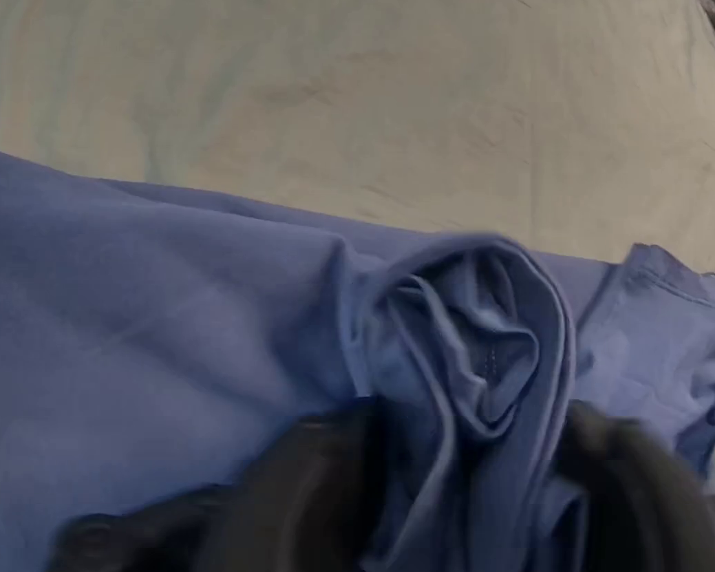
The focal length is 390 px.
1. how much deeper in the frame is pixel (591,197) than the blue shirt located at (159,339)
In centimetres, please. Leave out the unit.
8.9
2. how much deeper in the frame is pixel (258,40) than pixel (663,473)
In centimetres, please. Leave out the unit.
8.7
3. how much deeper in the frame is pixel (692,122) than pixel (239,135)
In centimetres, please. Leave out the unit.
14.8
4. how much deeper in the frame is pixel (711,122) than pixel (389,191)
In centimetres, please. Leave out the unit.
15.6
5. Could you tell me how far apart the blue shirt located at (159,339) and pixel (692,122) really are (centimetres)? Leave out the unit.
49.3
6. how far between pixel (389,191) and pixel (258,40)
In centimetres, please. Leave out the unit.
8.6
7. Let me check the distance from pixel (239,135) to pixel (711,122). In centimetres, please. Leave out the unit.
53.0
8. how far pixel (591,197) from pixel (663,473)
In centimetres, please. Leave out the unit.
19.5
